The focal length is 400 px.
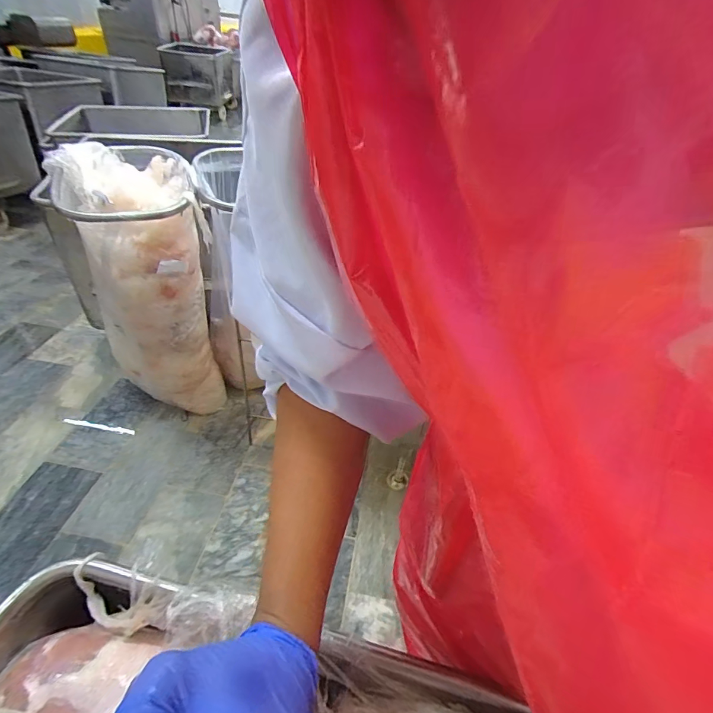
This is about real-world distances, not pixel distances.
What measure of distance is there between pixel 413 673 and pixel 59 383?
5.143 ft

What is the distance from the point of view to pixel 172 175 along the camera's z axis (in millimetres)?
1061

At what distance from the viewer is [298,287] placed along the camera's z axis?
238mm

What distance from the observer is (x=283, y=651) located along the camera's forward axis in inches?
8.81

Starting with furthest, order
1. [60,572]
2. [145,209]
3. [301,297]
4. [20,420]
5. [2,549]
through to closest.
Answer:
[20,420] > [2,549] > [145,209] > [60,572] > [301,297]

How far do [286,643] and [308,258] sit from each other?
8.60 inches

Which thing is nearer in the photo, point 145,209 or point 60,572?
point 60,572

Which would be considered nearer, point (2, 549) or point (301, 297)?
point (301, 297)

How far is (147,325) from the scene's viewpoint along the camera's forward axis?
43.44 inches

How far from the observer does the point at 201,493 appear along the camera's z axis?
4.066 feet

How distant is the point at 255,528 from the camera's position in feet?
3.835

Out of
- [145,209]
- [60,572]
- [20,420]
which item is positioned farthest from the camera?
[20,420]

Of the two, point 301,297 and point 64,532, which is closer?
point 301,297

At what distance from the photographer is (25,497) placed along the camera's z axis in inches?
46.24

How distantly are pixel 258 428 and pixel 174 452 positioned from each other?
277 millimetres

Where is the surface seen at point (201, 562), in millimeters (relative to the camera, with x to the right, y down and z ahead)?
(-417, 553, 1081)

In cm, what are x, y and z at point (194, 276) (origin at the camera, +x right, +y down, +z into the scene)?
(-43.8, -21.7, 108.5)

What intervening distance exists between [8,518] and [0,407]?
15.65 inches

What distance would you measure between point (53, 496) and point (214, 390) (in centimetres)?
53.8

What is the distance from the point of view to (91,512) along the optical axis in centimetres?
114.5

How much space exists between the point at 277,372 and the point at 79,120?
235.0 cm

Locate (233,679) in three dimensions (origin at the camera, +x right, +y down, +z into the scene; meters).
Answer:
(-0.061, 0.161, 0.201)

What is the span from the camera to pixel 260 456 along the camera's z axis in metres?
1.367
